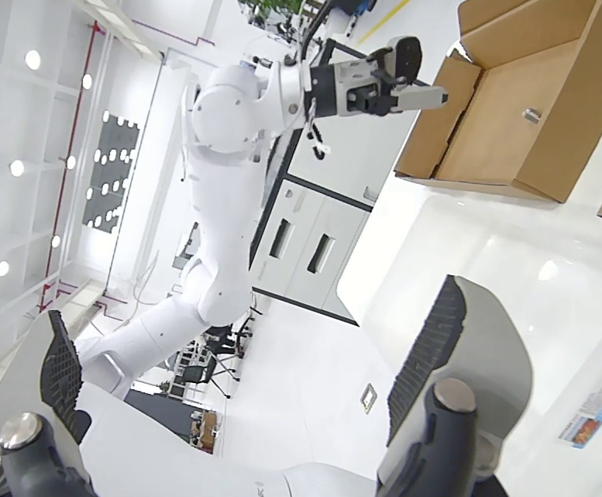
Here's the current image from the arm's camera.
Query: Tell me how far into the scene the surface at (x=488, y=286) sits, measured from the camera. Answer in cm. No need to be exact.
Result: 47
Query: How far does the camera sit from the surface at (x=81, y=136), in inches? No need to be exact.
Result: 209
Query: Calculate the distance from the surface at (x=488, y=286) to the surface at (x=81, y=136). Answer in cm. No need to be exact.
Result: 620
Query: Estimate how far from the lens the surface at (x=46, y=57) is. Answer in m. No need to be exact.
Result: 4.31
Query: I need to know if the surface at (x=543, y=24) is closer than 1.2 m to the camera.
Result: yes
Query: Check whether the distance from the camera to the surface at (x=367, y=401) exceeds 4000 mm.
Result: no
